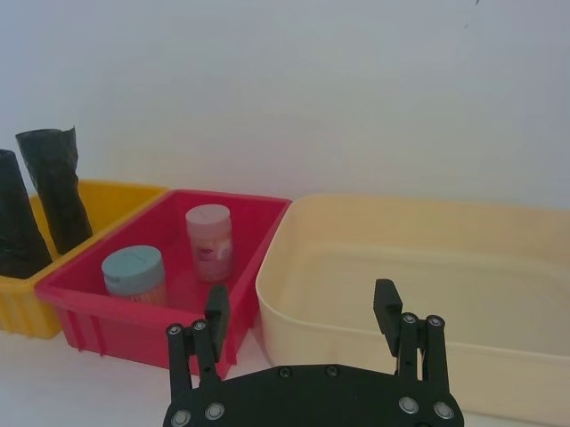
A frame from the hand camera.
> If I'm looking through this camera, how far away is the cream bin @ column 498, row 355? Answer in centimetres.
22 centimetres, roughly.
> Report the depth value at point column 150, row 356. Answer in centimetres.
Approximately 30 centimetres.
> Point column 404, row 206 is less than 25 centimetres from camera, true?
No.
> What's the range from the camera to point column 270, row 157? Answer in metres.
The camera is 0.54 metres from point column 270, row 157.
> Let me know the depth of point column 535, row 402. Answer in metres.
It's about 0.24 metres away.
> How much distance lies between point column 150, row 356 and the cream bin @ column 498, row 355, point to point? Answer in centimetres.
Roughly 27 centimetres.
